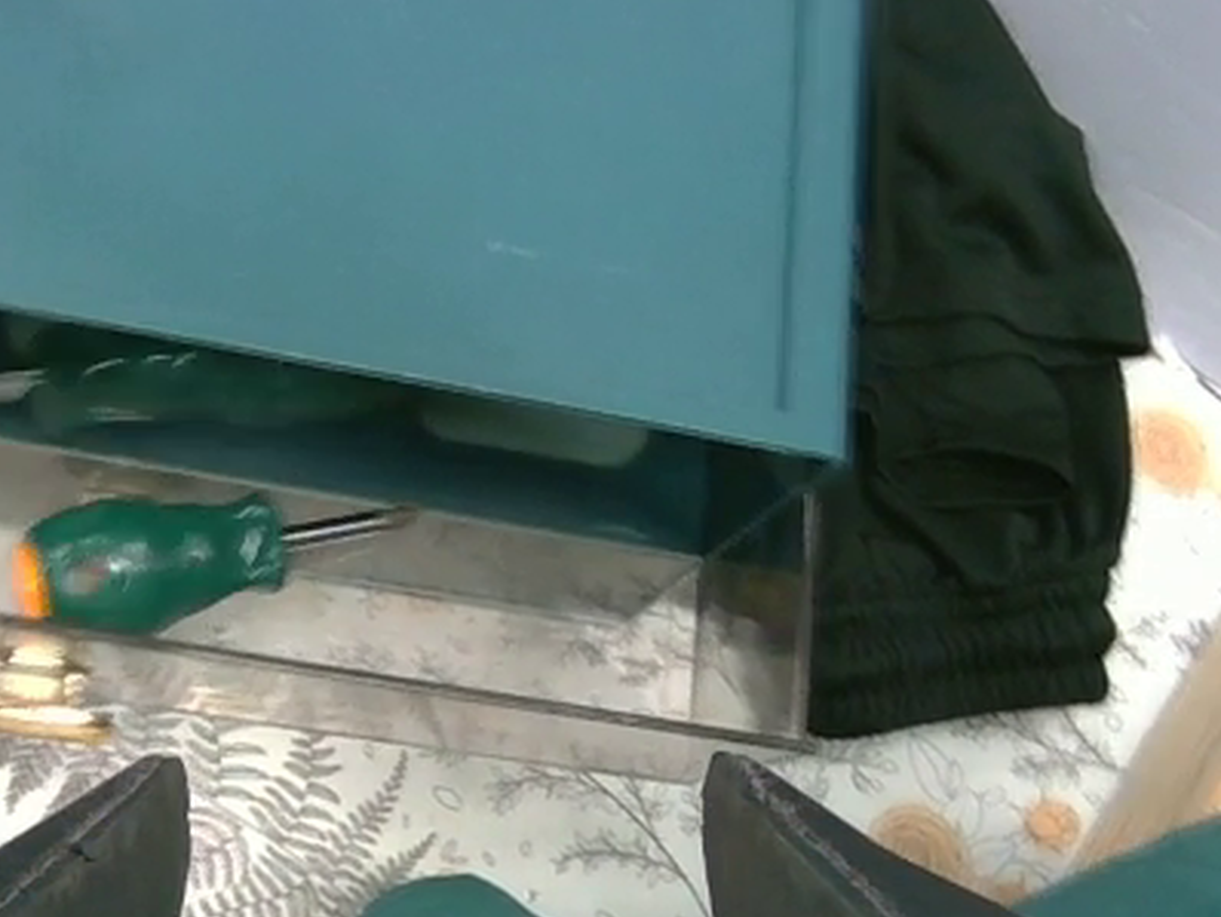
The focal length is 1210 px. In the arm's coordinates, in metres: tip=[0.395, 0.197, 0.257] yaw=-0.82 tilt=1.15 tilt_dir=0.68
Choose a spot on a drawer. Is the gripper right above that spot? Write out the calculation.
Drawer: pixel (519, 148)
Spot straight below the gripper: (325, 895)
Offset right in the image ≈ 0.028 m
Offset up in the image ≈ 0.153 m
Image right, in the arm's axes = (cos(yaw), sin(yaw)) = (cos(-0.82), sin(-0.82)) = (0.682, -0.731)
Image up, in the arm's axes = (-sin(yaw), cos(yaw)) = (0.731, 0.682)
Move = offset right · image right + offset up · image up = 0.028 · (0.682, -0.731) + 0.153 · (0.731, 0.682) = (0.131, 0.084) m
New position = tip + move = (0.395, 0.197) + (0.131, 0.084) = (0.526, 0.281) m
Length of the move = √(0.131² + 0.084²) = 0.156 m
Lined up (within 0.02 m)? 0.156 ≥ 0.02, so no
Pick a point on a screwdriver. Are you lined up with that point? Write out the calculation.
Screwdriver: pixel (130, 568)
Spot straight below the gripper: (325, 895)
Offset right in the image ≈ -0.054 m
Offset up in the image ≈ 0.064 m
Image right, in the arm's axes = (cos(yaw), sin(yaw)) = (cos(-0.82), sin(-0.82)) = (0.682, -0.731)
Image up, in the arm's axes = (-sin(yaw), cos(yaw)) = (0.731, 0.682)
Move = offset right · image right + offset up · image up = -0.054 · (0.682, -0.731) + 0.064 · (0.731, 0.682) = (0.010, 0.083) m
New position = tip + move = (0.395, 0.197) + (0.010, 0.083) = (0.405, 0.280) m
Length of the move = √(0.010² + 0.083²) = 0.084 m
Lined up (within 0.02 m)? 0.084 ≥ 0.02, so no
